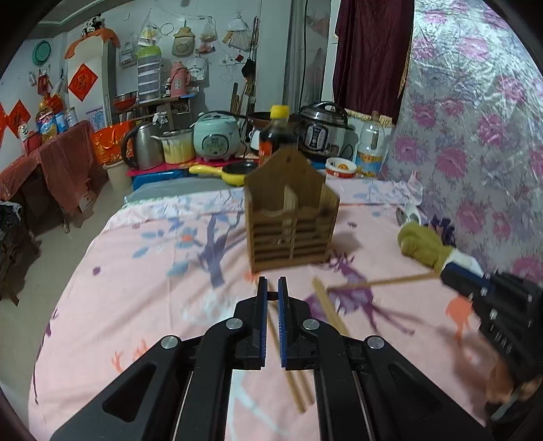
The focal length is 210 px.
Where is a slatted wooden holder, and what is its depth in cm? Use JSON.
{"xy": [291, 209], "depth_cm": 31.0}
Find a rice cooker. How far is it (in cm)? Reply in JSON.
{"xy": [216, 130], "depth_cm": 78.6}
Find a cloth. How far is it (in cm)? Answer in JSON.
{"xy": [359, 89], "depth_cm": 80.2}
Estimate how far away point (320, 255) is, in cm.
37.2
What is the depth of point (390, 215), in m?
0.537
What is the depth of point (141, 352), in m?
0.208
